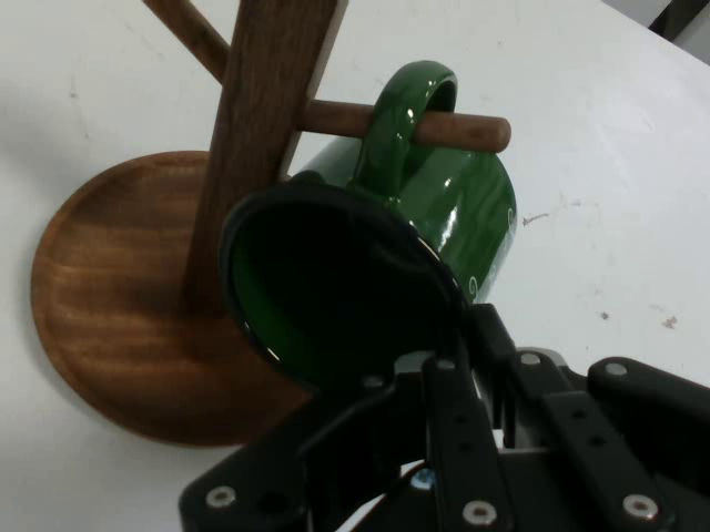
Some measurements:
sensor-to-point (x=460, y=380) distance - 5.4 inches
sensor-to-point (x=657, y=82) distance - 20.7 inches
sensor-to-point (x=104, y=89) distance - 13.6 inches
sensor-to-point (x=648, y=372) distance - 5.7 inches
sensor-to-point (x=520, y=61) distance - 18.8 inches
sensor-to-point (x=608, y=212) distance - 17.1 inches
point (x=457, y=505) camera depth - 3.7 inches
